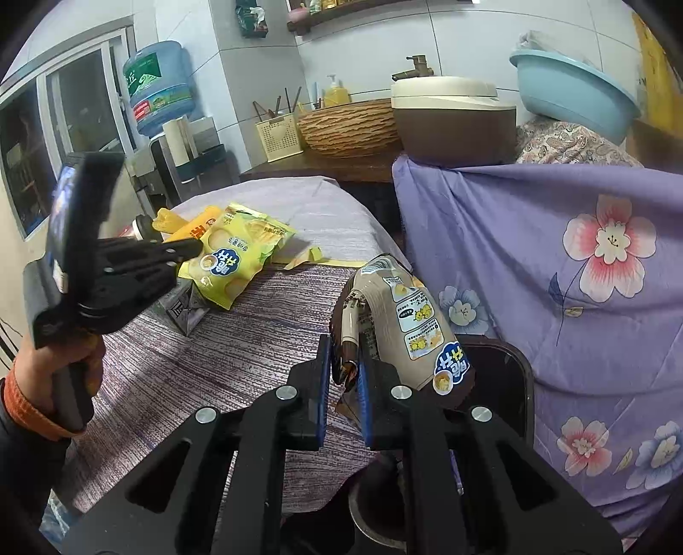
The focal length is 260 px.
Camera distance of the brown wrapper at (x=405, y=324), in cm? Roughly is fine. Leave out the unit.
13
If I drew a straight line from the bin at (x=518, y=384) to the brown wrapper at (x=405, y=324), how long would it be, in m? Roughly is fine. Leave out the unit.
0.30
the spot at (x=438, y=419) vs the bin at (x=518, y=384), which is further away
bin at (x=518, y=384)
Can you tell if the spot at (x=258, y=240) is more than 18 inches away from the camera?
no
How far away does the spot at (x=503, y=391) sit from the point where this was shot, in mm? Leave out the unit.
325
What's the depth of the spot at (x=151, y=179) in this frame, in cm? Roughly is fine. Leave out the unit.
77
